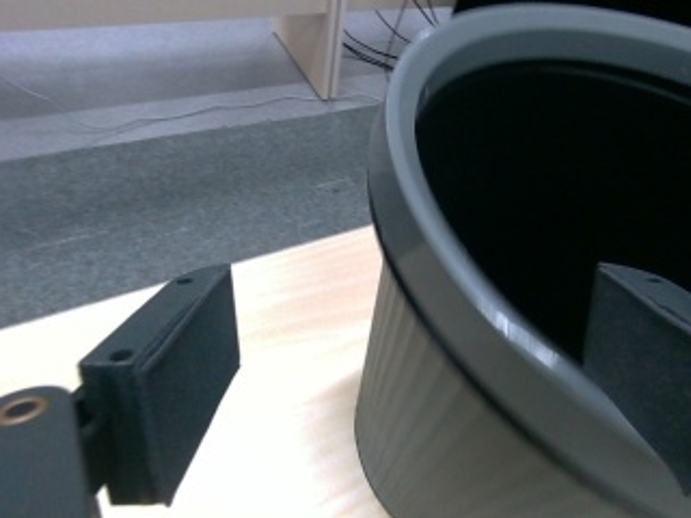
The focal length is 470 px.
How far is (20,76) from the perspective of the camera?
5.385ft

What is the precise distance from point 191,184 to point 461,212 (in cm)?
126.5

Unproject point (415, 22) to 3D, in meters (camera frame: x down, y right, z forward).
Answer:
(-1.088, 0.326, 2.132)

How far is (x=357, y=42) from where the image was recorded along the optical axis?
2037 mm

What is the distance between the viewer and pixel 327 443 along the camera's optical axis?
1.205 ft

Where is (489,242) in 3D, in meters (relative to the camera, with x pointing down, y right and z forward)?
(-0.011, 0.095, 0.304)

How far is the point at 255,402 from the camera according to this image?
15.04 inches

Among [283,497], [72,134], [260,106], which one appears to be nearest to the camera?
[283,497]

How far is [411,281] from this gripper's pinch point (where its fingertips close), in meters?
0.028

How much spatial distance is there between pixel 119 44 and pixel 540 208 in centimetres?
200.6

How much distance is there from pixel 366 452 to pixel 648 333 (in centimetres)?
28.7

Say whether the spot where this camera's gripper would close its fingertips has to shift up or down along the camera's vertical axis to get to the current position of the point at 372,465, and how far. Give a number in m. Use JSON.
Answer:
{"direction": "down", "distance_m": 0.136}

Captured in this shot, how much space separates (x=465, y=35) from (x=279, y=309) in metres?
0.293

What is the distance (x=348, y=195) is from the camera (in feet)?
4.833

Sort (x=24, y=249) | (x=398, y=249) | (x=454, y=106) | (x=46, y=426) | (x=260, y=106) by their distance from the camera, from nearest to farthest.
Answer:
(x=46, y=426) < (x=398, y=249) < (x=454, y=106) < (x=24, y=249) < (x=260, y=106)

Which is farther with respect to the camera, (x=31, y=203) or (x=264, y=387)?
(x=31, y=203)

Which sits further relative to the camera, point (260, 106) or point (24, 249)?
point (260, 106)

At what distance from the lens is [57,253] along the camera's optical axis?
121.0cm

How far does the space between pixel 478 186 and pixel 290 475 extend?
0.249 m

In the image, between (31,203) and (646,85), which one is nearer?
(646,85)

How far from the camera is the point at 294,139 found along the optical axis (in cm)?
161.4

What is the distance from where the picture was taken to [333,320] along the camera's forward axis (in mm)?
438

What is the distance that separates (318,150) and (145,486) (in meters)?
1.573

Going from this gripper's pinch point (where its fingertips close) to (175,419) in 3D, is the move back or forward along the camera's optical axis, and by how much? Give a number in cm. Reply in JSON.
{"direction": "back", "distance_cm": 3.6}

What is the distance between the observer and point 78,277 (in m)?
1.176

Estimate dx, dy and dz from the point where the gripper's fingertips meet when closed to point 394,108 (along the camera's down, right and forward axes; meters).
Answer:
(-0.062, 0.000, 0.056)

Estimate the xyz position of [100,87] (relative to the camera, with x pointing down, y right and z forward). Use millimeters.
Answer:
(-590, -838, 1661)
